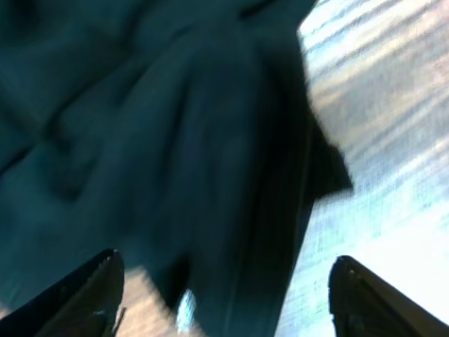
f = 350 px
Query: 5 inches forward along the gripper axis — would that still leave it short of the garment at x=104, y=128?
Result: no
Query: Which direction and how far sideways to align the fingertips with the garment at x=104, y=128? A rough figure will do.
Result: Something like 2 inches to the left.
